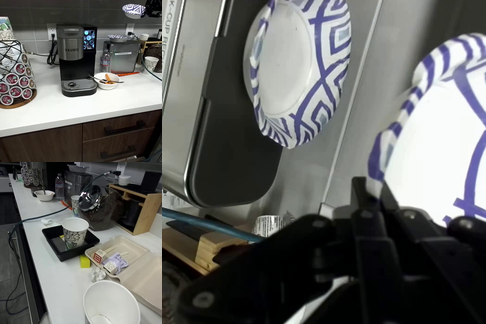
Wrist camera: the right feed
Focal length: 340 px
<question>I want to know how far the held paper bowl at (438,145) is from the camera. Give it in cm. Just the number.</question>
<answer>20.1</answer>
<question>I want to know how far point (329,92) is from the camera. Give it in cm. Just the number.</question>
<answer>34.3</answer>
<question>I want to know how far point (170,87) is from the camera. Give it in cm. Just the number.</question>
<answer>28.1</answer>
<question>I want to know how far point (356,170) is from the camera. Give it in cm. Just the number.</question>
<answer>51.8</answer>
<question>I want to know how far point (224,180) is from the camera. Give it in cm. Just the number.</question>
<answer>30.0</answer>
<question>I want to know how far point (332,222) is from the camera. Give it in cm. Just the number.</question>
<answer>12.2</answer>
